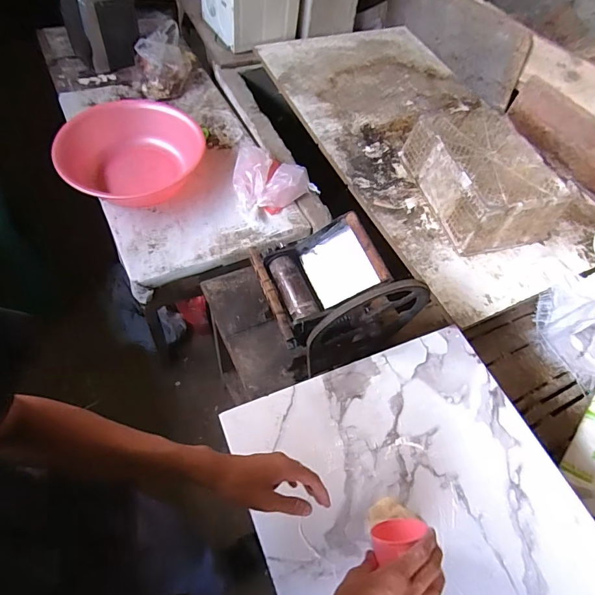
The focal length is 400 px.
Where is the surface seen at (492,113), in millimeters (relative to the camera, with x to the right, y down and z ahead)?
(654, -619, 1355)

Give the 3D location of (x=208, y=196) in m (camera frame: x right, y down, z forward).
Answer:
(-0.272, -0.308, 1.230)

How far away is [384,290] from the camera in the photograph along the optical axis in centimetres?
69.1

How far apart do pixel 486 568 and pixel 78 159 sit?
1.555 meters

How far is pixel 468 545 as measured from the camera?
602 mm

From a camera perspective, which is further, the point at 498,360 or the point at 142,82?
the point at 142,82

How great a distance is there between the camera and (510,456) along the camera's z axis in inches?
26.98

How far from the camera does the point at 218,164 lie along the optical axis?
1.309 meters

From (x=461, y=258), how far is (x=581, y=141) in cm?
72.9

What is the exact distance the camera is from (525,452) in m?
0.695

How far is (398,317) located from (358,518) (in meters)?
0.407

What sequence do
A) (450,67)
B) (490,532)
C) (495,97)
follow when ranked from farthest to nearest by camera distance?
(450,67) → (495,97) → (490,532)

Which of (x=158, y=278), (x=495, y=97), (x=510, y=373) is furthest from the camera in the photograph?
(x=495, y=97)

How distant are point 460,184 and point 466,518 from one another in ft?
2.969

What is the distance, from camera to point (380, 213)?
1274 millimetres

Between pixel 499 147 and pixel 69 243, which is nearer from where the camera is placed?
pixel 499 147

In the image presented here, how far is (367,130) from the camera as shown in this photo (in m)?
1.496

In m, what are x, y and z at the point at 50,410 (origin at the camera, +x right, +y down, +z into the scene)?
(-0.253, 0.116, 0.414)

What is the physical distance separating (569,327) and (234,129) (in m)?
1.297

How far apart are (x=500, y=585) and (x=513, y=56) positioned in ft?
5.623

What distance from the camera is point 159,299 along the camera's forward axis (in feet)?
3.868

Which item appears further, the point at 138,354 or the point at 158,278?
the point at 138,354

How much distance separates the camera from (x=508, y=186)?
1.180 m
